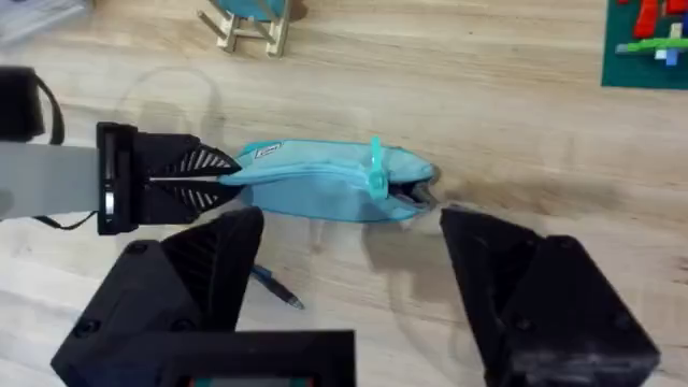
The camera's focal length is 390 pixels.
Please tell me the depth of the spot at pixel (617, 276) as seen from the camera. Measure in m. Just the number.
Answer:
0.394
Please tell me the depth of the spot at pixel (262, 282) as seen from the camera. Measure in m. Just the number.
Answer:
0.467
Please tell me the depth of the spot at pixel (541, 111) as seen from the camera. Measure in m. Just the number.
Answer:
0.424
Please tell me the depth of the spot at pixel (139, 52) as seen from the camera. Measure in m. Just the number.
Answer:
0.545
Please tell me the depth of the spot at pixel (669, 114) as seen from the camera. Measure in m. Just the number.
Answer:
0.396
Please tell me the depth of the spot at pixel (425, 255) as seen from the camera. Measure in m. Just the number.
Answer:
0.437
